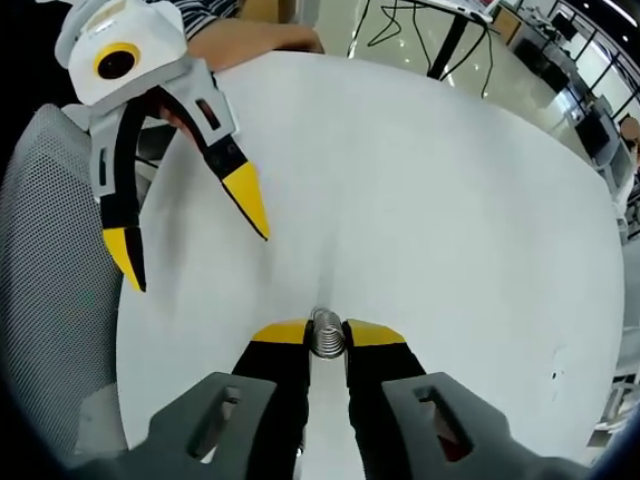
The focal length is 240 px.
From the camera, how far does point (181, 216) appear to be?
8.39 inches

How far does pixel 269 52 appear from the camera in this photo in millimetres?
309

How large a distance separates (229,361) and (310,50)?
0.512 m

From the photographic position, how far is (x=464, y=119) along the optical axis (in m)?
0.287

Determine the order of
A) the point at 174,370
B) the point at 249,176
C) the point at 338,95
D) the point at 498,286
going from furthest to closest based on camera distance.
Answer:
1. the point at 338,95
2. the point at 498,286
3. the point at 174,370
4. the point at 249,176

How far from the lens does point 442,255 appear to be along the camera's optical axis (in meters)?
0.225

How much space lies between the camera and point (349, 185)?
9.41 inches

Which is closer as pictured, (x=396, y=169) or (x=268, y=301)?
(x=268, y=301)

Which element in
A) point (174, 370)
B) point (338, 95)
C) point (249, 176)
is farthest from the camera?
point (338, 95)

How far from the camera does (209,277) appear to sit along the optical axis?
7.78 inches

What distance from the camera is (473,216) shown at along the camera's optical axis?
24.1cm

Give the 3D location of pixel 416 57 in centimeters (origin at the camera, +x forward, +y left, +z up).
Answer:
(115.1, -66.8, 123.6)

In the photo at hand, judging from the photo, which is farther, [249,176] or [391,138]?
[391,138]

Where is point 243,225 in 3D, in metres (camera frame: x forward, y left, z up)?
(0.217, 0.073, 0.013)

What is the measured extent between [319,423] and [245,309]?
0.126 metres

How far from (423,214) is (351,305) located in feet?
0.405

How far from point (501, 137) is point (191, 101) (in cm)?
43.6

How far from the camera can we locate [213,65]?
0.894 feet

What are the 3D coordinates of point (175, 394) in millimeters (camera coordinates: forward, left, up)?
(156, 135, -149)

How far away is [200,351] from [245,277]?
0.083 meters

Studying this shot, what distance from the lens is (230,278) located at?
200 mm

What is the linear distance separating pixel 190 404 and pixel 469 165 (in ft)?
1.166

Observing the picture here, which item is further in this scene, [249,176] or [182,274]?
[182,274]
